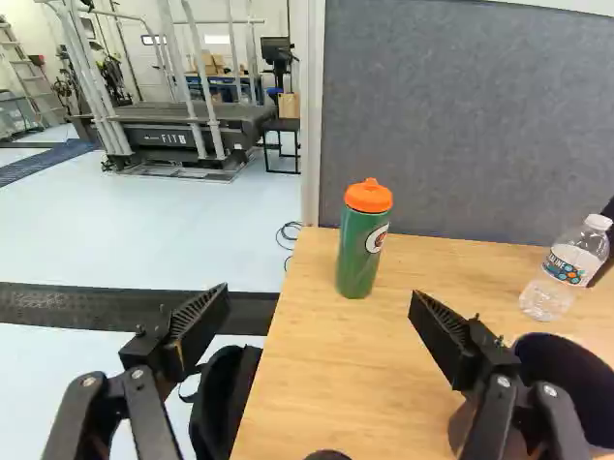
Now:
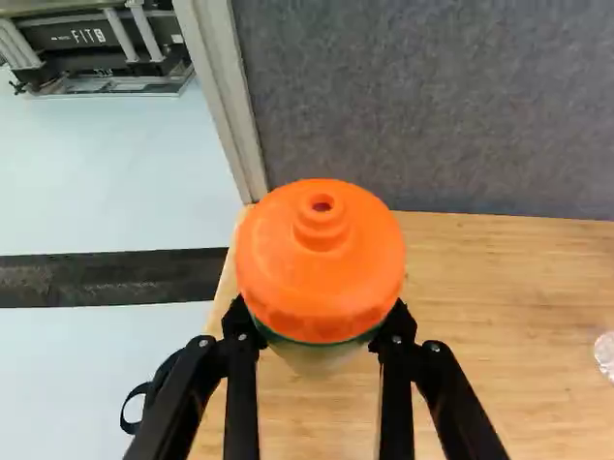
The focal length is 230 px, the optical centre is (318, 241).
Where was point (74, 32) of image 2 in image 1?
[163, 135]
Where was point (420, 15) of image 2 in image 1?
[395, 141]
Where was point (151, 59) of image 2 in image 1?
[216, 158]
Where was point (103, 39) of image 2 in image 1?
[184, 141]
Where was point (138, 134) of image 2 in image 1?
[195, 206]
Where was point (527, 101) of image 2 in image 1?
[451, 173]
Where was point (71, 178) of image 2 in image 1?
[137, 233]
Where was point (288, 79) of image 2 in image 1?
[338, 163]
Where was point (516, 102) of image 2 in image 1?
[446, 174]
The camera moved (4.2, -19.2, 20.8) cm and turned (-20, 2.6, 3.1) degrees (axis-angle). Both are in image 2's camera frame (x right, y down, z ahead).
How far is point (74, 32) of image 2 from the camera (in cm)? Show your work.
In image 1: (163, 135)
Lens distortion: too large to triangulate
Estimated depth ≈ 165.9 cm
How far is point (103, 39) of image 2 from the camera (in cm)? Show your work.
In image 1: (184, 141)
Lens distortion: too large to triangulate
Estimated depth ≈ 171.2 cm
